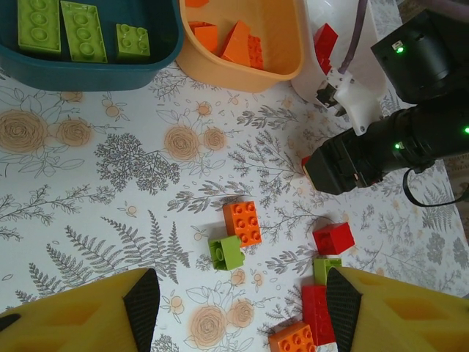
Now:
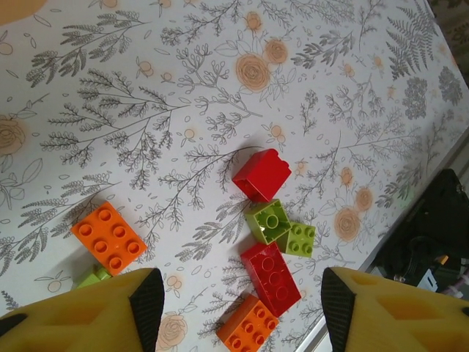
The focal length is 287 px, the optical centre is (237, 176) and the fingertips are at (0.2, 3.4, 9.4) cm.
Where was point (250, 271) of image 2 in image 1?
[304, 303]
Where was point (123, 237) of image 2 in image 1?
[254, 226]
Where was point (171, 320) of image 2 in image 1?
[246, 306]
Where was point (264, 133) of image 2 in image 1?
[338, 215]
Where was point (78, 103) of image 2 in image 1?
[253, 143]
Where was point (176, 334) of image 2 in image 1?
[245, 319]
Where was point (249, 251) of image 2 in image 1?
[308, 287]
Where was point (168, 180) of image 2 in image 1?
[279, 211]
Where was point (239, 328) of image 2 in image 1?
[291, 337]
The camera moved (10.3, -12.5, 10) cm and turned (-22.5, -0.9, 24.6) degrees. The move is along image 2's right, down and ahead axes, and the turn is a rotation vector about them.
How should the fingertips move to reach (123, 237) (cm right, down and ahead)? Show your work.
In image 1: (254, 226)
Lens distortion: small
With the camera's turn undone = (254, 226) rotated by (22.5, 0.9, -24.6) degrees = (254, 102)
Shift in y = 102 - 237 = -135 px
Pixels from centre = 102 - 176 = -74 px
Depth = (focal length * move down - pixels from centre * move ahead) / shift = (287 * (-12.5) - (-74) * 10) / (-135) = (-3587.5 - (-740)) / (-135) = -2847.5 / (-135) = 21.1 cm
Right of the camera = (x - centre x) * depth / focal length = (123 - 237) * 21.1 / 287 = -8.4 cm
Down from the camera = (y - centre y) * depth / focal length = (237 - 176) * 21.1 / 287 = 4.5 cm
Offset = (right, down, depth) - fingertips = (-8.4, 4.5, 21.1) - (0.2, 3.4, 9.4) = (-8.6, 1.1, 11.7) cm
Between the fingers? no
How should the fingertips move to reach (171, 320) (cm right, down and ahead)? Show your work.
In image 1: (246, 306)
Lens distortion: small
With the camera's turn undone = (246, 306) rotated by (22.5, 0.9, -24.6) degrees = (276, 174)
Shift in y = 174 - 320 = -146 px
Pixels from centre = 174 - 176 = -2 px
Depth = (focal length * move down - pixels from centre * move ahead) / shift = (287 * (-12.5) - (-2) * 10) / (-146) = (-3587.5 - (-20)) / (-146) = -3567.5 / (-146) = 24.4 cm
Right of the camera = (x - centre x) * depth / focal length = (171 - 237) * 24.4 / 287 = -5.6 cm
Down from the camera = (y - centre y) * depth / focal length = (320 - 176) * 24.4 / 287 = 12.2 cm
Offset = (right, down, depth) - fingertips = (-5.6, 12.2, 24.4) - (0.2, 3.4, 9.4) = (-5.8, 8.8, 15.0) cm
Between the fingers? no
